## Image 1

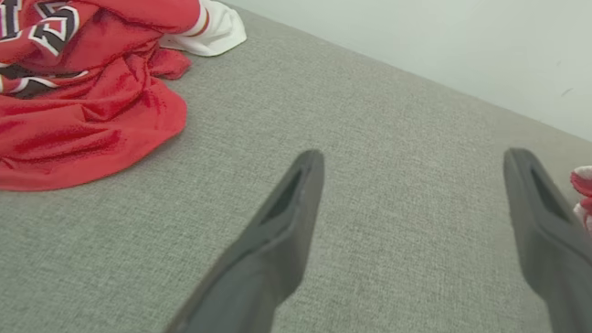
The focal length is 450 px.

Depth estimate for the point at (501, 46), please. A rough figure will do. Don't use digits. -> Twenty-three inches.
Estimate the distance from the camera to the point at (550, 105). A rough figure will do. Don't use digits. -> Twenty-three inches.
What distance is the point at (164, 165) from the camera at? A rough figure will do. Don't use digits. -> Eleven inches.
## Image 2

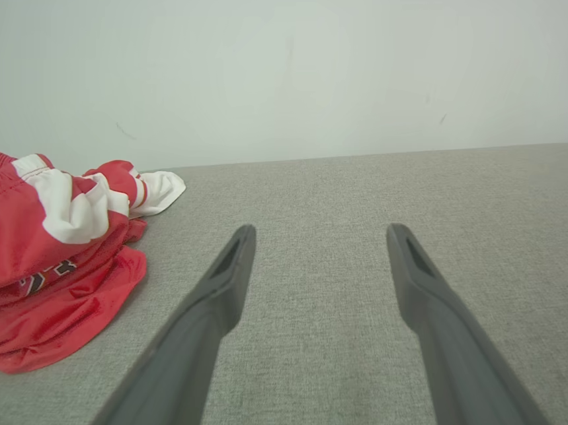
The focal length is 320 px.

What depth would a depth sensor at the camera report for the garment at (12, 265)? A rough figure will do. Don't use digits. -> Eight inches.
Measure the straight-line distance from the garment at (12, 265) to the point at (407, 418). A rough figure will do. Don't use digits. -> Ten inches.
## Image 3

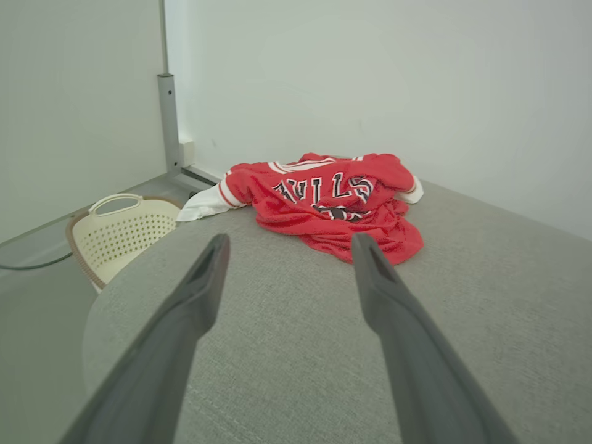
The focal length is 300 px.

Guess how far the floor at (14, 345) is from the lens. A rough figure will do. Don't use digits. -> Twenty-one inches.
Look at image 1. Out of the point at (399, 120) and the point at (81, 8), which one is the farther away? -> The point at (399, 120).
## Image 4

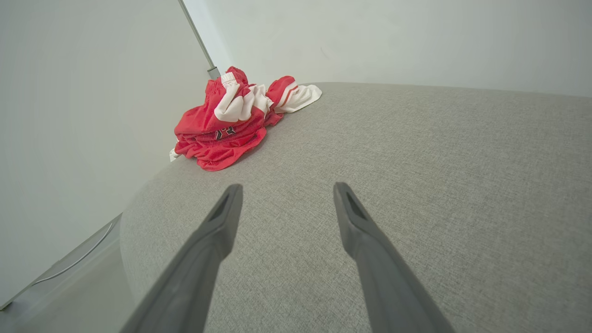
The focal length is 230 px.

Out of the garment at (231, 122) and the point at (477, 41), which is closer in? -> The garment at (231, 122).
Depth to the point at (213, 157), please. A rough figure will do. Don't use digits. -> Thirteen inches.
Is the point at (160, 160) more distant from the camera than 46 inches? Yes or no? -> No.
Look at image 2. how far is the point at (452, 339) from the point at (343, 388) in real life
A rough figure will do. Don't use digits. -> Five inches.
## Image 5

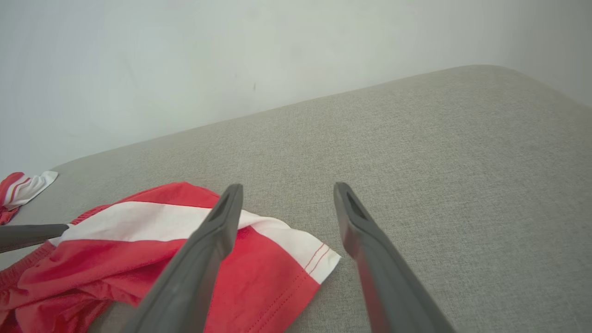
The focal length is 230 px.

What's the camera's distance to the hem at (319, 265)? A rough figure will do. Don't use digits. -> Six inches.
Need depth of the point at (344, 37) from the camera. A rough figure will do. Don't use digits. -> Nineteen inches.
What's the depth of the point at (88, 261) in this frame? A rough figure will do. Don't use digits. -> Eight inches.
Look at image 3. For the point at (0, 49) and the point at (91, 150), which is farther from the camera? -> The point at (91, 150).
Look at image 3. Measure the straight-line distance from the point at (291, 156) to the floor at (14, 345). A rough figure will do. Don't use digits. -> Twenty-nine inches.
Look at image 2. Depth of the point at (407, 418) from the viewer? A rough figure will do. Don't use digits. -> Six inches.
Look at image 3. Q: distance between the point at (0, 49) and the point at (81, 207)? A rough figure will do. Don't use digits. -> Fifteen inches.
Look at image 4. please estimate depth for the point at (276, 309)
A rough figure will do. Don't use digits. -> Six inches.
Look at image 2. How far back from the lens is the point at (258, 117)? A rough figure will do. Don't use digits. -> Twenty-three inches.
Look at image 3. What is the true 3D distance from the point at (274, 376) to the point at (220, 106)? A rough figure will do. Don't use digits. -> Thirty-four inches.
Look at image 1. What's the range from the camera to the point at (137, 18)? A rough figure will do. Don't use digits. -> Twelve inches.
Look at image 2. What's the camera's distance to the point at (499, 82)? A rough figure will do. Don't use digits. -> Twenty-one inches.
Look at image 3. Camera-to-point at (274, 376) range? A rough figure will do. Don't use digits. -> Nine inches.
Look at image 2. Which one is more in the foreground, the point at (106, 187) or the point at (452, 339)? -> The point at (452, 339).
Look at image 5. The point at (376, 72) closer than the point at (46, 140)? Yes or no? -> Yes.
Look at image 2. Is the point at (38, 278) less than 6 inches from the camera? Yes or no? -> No.
